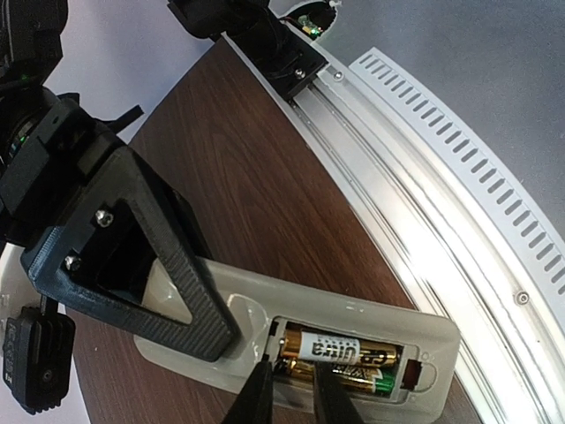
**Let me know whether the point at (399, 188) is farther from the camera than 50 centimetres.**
No

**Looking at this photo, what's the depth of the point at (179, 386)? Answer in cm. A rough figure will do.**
32 centimetres

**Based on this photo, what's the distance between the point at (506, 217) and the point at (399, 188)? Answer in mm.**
94 millimetres

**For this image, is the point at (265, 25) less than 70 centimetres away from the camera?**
Yes

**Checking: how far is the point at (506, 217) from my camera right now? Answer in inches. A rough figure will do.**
7 inches

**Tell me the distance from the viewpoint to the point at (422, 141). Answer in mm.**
237 millimetres

